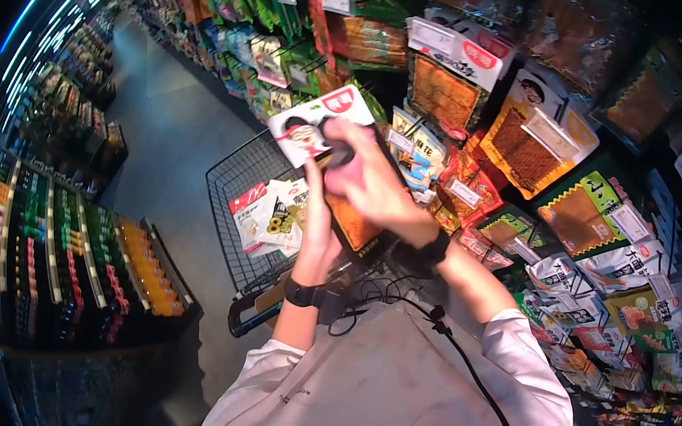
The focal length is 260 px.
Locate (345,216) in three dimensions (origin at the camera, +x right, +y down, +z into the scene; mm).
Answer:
(6, 6, 382)

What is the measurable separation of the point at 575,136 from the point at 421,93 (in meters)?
0.33

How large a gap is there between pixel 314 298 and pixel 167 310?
1.52 metres

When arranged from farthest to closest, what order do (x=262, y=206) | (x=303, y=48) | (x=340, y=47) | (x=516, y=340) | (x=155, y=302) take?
(x=155, y=302) > (x=262, y=206) > (x=303, y=48) > (x=340, y=47) > (x=516, y=340)

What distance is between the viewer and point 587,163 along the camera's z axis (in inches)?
10.97

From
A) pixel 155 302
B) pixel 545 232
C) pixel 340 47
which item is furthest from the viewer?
pixel 155 302

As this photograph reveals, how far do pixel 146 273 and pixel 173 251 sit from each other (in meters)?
0.46

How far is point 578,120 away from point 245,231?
1.03 metres

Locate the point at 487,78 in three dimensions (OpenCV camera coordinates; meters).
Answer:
(0.222, -0.214, 0.318)

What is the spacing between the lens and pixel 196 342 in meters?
1.51

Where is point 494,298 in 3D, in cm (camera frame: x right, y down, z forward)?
(23.7, 13.2, 33.5)

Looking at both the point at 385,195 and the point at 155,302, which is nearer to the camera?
the point at 385,195

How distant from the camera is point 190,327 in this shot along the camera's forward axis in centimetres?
151.7

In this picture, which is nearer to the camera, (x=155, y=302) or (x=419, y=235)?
(x=419, y=235)

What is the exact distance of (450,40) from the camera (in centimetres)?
26.3

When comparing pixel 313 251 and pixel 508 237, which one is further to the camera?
pixel 508 237

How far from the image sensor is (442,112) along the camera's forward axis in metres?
0.48

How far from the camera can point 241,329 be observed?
584mm

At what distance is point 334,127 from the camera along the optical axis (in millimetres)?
362

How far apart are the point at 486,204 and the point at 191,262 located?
1.99m

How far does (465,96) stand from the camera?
39.4cm

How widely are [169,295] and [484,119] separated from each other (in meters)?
1.91

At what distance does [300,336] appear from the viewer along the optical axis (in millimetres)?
369
